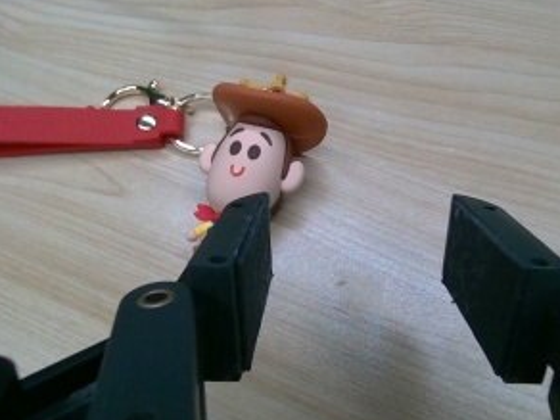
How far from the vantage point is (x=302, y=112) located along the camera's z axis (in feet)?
0.441

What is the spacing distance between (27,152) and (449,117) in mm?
167

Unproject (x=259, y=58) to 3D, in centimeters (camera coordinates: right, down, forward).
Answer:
(-0.9, -7.0, 19.5)

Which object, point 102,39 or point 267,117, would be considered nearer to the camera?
point 267,117

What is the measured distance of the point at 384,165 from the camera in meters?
0.156

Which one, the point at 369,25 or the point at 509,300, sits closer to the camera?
the point at 509,300

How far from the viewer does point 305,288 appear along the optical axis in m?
0.131

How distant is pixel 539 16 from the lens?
0.660 feet

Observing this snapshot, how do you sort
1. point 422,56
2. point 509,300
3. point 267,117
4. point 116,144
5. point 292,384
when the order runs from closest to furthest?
point 509,300
point 292,384
point 267,117
point 116,144
point 422,56

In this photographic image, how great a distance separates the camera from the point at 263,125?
0.451ft

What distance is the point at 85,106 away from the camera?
185 mm

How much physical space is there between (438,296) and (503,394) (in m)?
0.032

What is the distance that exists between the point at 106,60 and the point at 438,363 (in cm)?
18.9

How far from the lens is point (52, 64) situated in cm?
20.2

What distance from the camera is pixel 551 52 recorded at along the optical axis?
7.30 inches

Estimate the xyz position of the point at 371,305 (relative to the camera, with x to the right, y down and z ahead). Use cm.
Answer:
(2.8, 3.0, 12.7)

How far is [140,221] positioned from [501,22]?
19.5cm

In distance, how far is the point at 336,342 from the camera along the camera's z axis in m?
0.121

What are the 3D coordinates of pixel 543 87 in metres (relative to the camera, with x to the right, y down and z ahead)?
(0.117, -0.055, 0.173)

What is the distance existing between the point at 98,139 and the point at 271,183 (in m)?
0.074

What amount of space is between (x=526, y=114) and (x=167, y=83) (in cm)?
15.5

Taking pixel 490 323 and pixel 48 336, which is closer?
pixel 490 323

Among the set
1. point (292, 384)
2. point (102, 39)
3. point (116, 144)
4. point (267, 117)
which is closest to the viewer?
point (292, 384)
